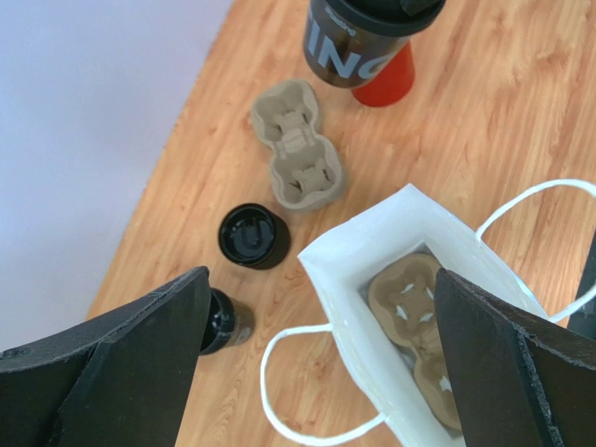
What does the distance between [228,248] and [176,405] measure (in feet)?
1.574

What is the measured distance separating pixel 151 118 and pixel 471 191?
54.9 centimetres

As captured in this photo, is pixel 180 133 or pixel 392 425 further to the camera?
pixel 180 133

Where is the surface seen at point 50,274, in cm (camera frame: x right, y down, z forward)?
(-38.5, 8.0, 66.1)

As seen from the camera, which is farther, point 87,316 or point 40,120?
point 87,316

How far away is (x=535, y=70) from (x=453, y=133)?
14.9 centimetres

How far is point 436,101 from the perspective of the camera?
2.033ft

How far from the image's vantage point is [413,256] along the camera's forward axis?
53.3 centimetres

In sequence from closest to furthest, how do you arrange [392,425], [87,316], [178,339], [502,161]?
1. [178,339]
2. [392,425]
3. [502,161]
4. [87,316]

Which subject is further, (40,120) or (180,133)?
(180,133)

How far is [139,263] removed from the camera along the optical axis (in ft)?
2.406

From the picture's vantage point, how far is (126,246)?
2.466ft

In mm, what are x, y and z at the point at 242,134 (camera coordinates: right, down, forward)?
(-95, -156, 729)

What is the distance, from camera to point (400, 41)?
259mm

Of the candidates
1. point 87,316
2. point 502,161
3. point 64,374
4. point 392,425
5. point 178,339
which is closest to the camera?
point 64,374

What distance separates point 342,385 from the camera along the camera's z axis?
1.835 feet

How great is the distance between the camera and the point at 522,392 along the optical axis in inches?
3.09

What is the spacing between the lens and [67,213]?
2.151 feet

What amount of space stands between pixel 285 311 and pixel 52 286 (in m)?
0.374

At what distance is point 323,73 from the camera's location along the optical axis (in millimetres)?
311

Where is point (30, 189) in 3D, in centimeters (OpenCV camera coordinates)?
(-37.4, -4.7, 59.6)

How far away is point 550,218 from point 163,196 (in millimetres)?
619

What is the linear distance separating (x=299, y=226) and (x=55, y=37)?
0.419 m
